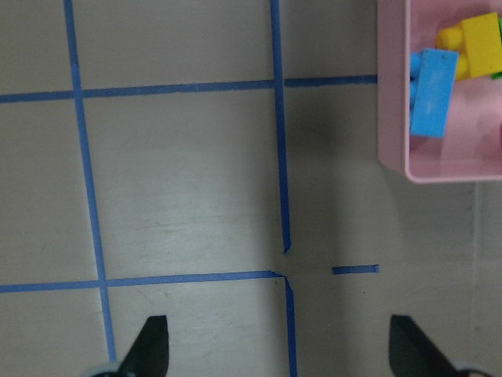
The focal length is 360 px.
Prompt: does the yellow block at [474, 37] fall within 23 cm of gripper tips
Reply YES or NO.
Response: NO

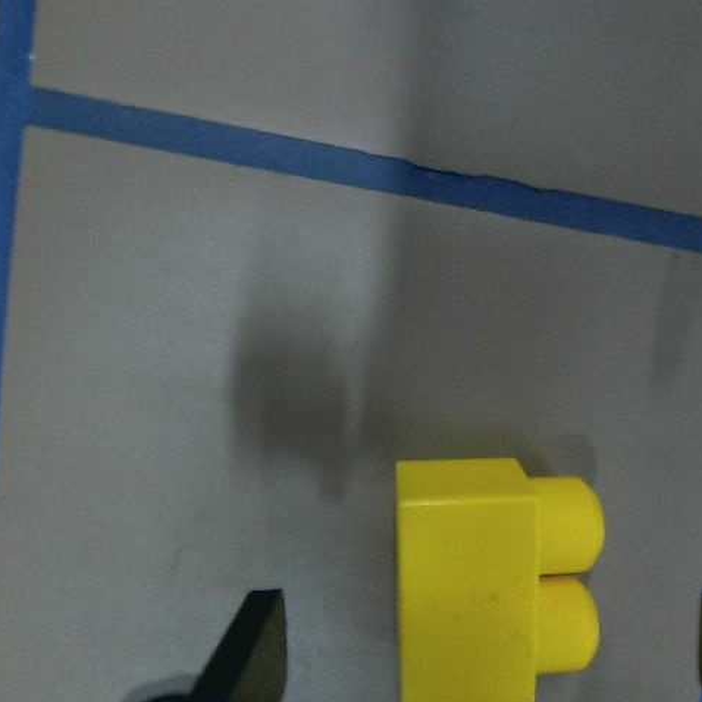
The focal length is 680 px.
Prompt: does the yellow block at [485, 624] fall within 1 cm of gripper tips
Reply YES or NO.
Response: NO

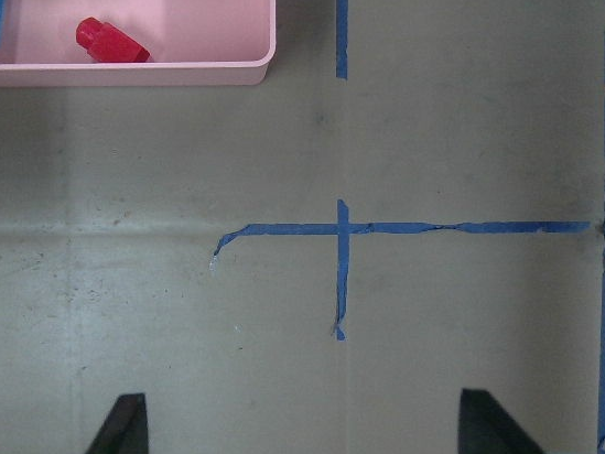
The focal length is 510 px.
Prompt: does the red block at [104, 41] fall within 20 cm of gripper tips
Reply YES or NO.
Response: NO

